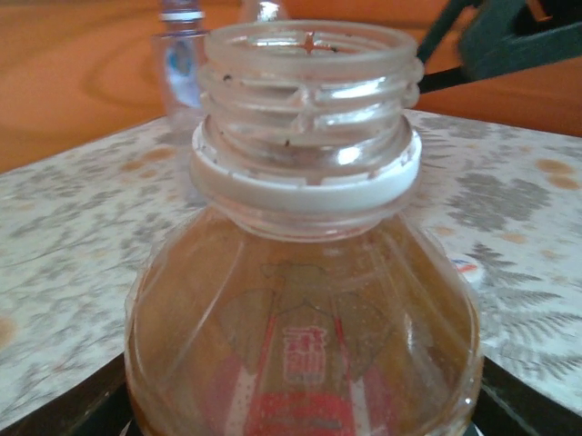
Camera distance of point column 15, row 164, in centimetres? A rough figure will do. ~48 centimetres
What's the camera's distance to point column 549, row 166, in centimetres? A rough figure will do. ~41 centimetres
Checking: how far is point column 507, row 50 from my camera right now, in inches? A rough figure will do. ~4 inches
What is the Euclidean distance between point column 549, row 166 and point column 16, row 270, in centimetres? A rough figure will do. ~55 centimetres
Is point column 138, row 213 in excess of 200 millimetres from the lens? yes
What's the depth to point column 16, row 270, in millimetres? ~281 millimetres
